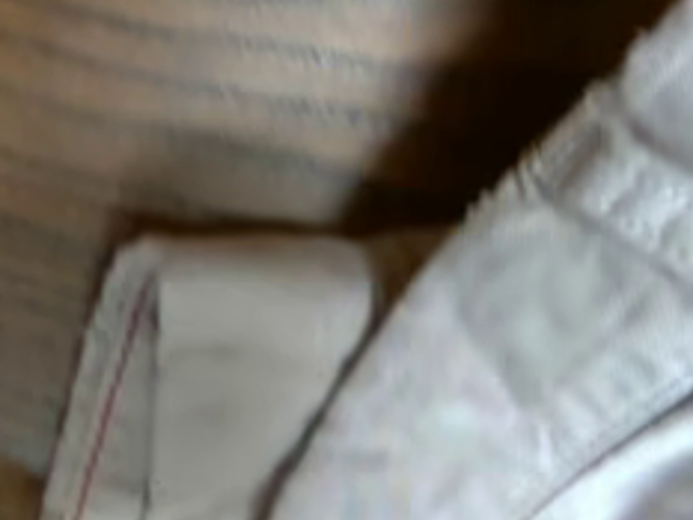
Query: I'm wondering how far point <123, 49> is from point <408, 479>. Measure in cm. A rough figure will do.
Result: 9 centimeters
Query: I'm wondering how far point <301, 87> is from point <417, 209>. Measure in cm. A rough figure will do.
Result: 3 centimeters
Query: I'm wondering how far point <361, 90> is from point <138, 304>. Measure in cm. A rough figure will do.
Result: 5 centimeters
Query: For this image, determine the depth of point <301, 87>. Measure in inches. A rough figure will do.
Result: 7 inches
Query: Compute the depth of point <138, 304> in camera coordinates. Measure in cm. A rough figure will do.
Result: 17 centimeters
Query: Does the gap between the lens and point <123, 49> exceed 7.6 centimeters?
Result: yep
